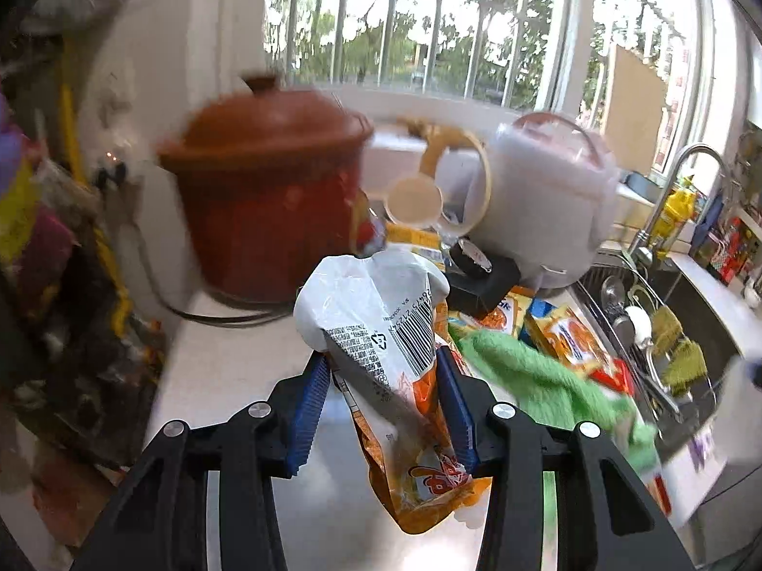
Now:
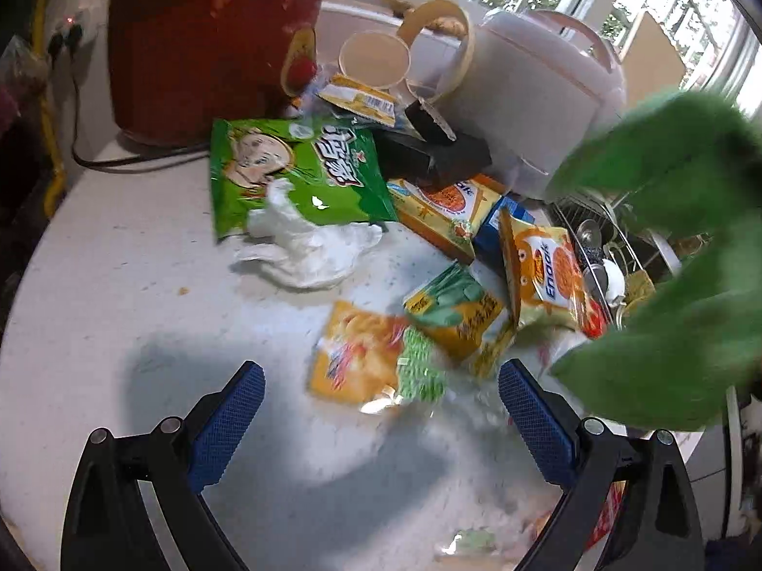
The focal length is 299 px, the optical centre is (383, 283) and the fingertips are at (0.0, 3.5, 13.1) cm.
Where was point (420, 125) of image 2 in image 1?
[464, 266]
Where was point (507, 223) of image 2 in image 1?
[534, 325]
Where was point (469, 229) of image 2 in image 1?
[512, 339]
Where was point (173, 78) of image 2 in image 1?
[259, 255]
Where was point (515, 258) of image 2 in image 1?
[549, 346]
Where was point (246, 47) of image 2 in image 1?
[319, 227]
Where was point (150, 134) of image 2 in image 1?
[241, 294]
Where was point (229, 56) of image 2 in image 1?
[307, 236]
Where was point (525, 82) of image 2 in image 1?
[537, 206]
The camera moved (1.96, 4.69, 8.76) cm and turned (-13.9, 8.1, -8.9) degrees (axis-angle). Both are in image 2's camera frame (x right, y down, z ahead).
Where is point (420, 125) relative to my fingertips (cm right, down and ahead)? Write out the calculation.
Same point in image 1: (464, 266)
Lens distortion: too large to triangulate
Depth by eye ≈ 21.9 cm
Right of the camera ≈ 3.1 cm
Down from the camera ≈ -12.9 cm
From the fingertips = (right, down, depth) − fingertips = (3.1, -12.9, 21.9) − (0.0, 3.5, 13.1) = (3.1, -16.4, 8.8) cm
Between the fingers? no
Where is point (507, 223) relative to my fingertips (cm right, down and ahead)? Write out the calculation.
Same point in image 1: (534, 325)
Lens distortion: too large to triangulate
Depth by eye ≈ 20.9 cm
Right of the camera ≈ 9.4 cm
Down from the camera ≈ -4.5 cm
From the fingertips = (right, down, depth) − fingertips = (9.4, -4.5, 20.9) − (0.0, 3.5, 13.1) = (9.4, -8.0, 7.8) cm
Between the fingers? no
